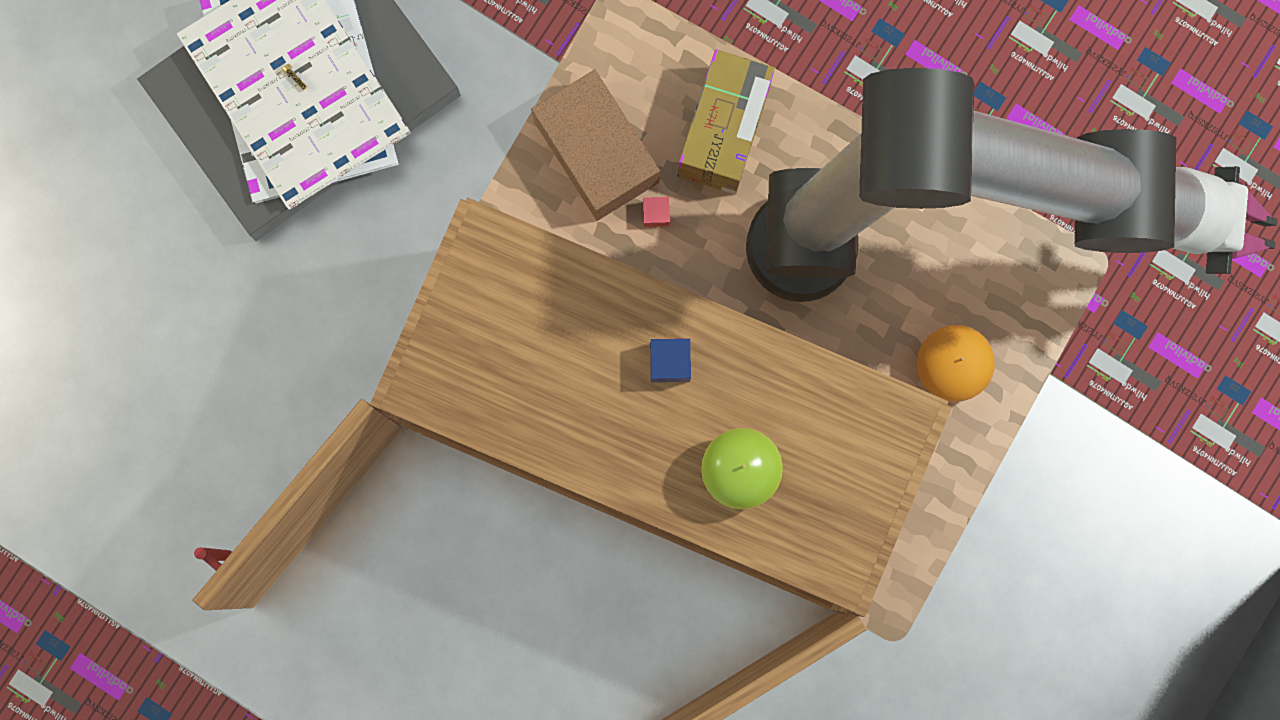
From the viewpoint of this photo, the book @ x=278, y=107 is 7.1 feet away.
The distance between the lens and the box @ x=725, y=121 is 7.0 feet.
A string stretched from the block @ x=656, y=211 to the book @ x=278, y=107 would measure 1.3 feet.
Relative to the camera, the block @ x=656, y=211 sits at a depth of 7.2 feet.
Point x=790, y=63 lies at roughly 9.4 feet from the camera.
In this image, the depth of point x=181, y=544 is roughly 7.1 feet.
